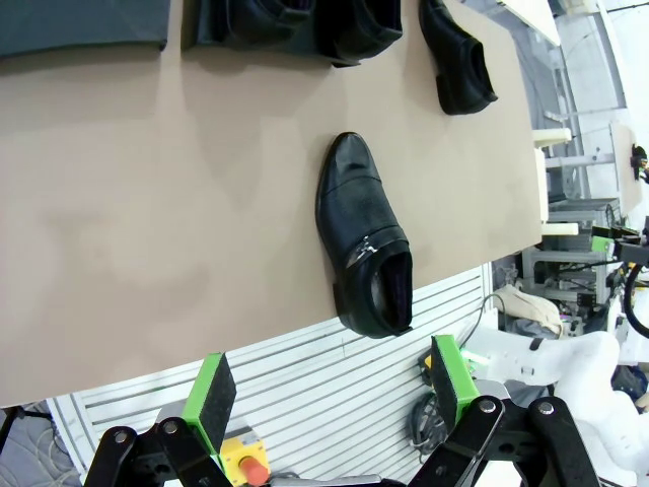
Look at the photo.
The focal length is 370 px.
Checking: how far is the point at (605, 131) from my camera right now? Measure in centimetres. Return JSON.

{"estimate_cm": 305.4}

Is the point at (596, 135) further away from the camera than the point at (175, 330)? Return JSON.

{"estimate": true}

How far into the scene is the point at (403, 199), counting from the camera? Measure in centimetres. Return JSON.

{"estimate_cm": 57.2}

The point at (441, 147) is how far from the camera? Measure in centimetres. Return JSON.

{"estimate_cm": 62.7}

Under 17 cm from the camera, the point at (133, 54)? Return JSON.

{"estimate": false}

